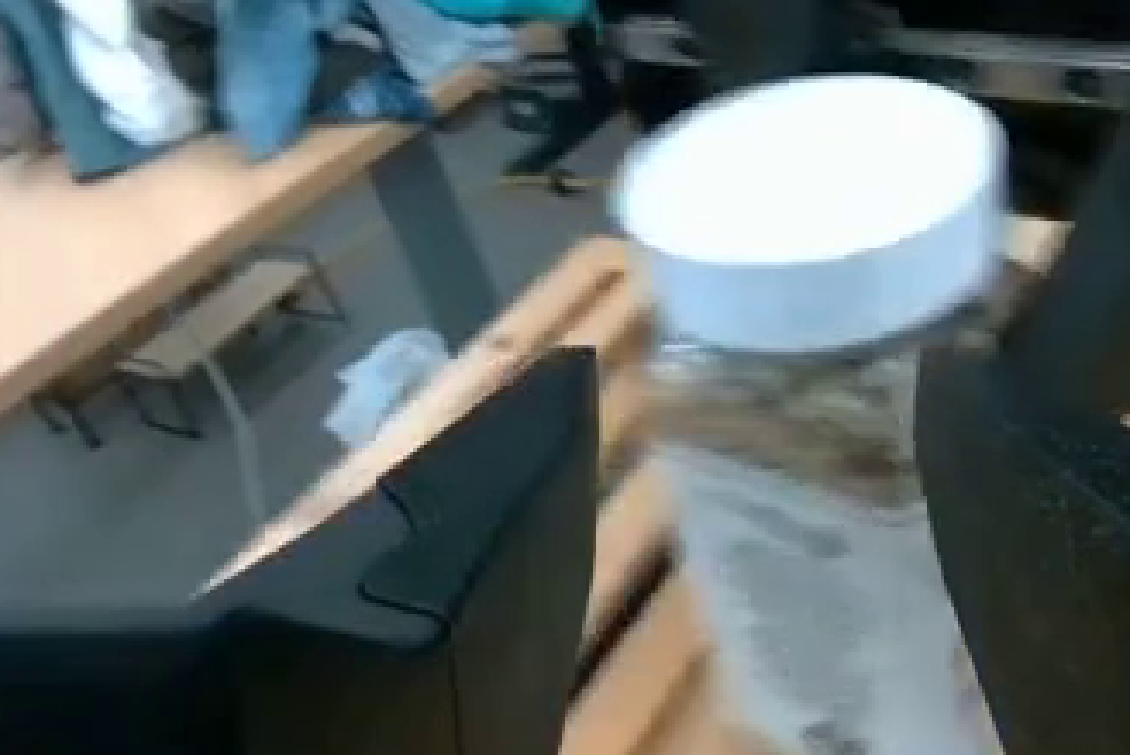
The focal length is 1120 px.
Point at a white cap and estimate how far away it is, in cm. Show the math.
Pixel: (811, 201)
Edge pixels: (618, 215), (1004, 215)
Size in pixels = 1004 - 618 = 386 px
True size: about 4.7 cm
Depth = focal length * true size / size in pixels = 1120 * 4.7 / 386 = 13.6 cm
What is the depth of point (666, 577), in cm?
23.3
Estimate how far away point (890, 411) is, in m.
0.134
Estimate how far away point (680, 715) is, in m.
0.200
